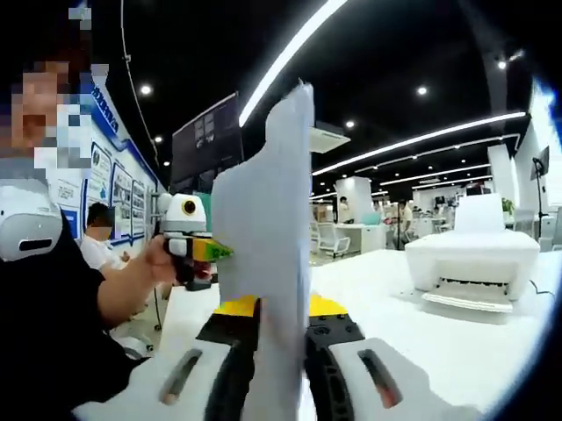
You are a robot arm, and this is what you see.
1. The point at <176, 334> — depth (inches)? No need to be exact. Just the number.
11
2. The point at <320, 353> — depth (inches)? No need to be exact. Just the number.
2
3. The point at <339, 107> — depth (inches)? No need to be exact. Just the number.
106
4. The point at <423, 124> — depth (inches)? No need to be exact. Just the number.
103
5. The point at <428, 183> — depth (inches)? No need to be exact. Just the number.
185
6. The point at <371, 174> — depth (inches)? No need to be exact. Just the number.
219
